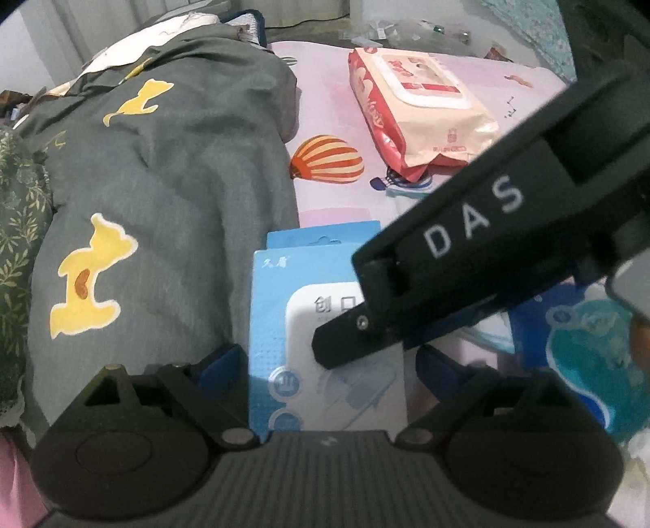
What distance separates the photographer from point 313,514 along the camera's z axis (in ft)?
0.125

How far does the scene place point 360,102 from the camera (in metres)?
0.259

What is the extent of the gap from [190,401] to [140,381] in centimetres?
2.5

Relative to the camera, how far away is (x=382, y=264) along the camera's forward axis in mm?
80

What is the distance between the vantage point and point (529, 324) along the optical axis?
14.1 cm

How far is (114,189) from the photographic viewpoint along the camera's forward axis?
0.139 meters

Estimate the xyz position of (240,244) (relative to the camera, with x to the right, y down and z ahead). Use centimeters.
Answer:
(-4.9, -1.7, 16.8)

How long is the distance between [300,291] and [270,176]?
0.306 ft

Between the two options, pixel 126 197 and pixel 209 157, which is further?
pixel 209 157

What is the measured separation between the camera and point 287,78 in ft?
0.790

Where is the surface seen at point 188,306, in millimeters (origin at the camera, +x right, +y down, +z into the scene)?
(-64, 15, 130)

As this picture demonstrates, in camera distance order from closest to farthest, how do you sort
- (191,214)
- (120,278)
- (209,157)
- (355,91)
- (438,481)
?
(438,481), (120,278), (191,214), (209,157), (355,91)

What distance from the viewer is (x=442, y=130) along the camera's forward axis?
0.214 meters

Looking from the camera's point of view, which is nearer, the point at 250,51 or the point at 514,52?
the point at 250,51

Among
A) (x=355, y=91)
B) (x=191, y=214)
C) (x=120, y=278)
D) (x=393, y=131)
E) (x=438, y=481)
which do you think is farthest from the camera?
(x=355, y=91)

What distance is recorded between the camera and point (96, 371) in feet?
0.345

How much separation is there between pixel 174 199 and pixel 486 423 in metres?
0.168

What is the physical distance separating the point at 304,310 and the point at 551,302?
140 millimetres

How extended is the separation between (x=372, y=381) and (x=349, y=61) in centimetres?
32.4

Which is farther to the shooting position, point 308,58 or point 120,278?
point 308,58

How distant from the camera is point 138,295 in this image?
12.0 cm

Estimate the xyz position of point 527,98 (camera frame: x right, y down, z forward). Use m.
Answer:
(0.304, -0.268, 0.325)

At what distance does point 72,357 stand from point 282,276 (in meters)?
0.122
